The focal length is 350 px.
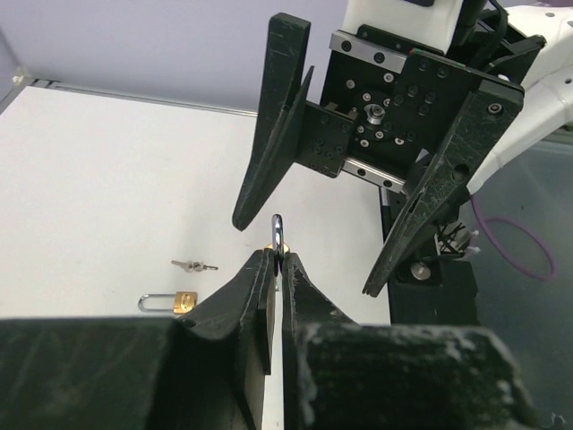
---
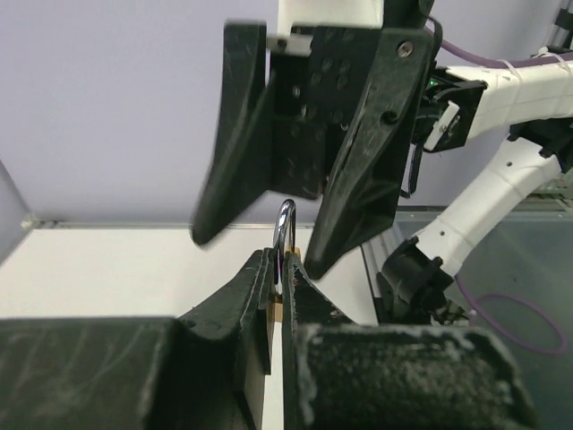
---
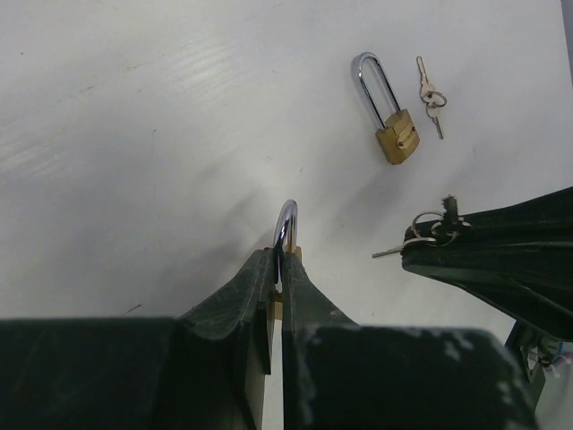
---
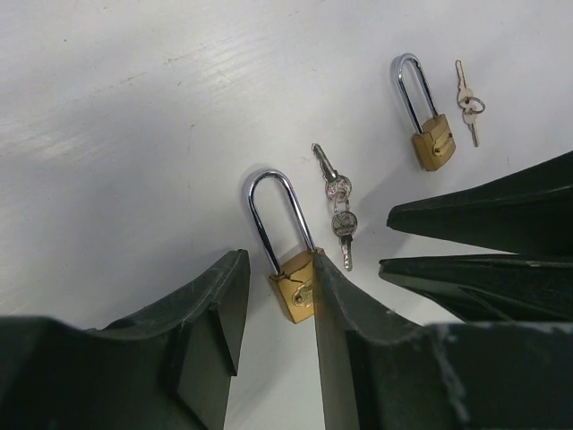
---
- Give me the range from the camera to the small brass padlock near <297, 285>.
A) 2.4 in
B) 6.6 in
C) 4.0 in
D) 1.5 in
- B
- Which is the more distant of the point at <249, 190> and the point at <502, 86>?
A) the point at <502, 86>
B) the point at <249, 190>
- A
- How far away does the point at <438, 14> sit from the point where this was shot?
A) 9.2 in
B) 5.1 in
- A
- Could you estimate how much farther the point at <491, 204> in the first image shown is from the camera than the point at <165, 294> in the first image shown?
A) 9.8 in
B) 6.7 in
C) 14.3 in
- B
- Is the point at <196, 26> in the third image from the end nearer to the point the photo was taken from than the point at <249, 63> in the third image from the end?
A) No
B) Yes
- A
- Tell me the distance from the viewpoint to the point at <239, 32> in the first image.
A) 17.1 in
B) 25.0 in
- B
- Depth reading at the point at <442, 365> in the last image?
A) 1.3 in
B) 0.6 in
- A
